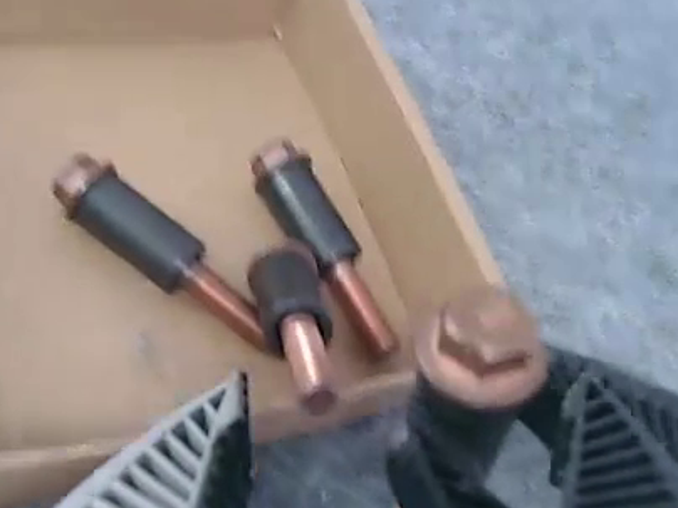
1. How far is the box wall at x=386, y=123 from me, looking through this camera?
Somewhere near 23.6 cm.
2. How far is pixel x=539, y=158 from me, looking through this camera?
Somewhere near 29.5 cm.
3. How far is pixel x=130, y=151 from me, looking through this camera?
Somewhere near 23.4 cm.
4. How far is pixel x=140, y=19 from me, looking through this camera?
Somewhere near 25.5 cm.
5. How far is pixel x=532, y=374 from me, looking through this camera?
Somewhere near 11.0 cm.
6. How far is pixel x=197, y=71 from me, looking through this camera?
Somewhere near 26.1 cm.
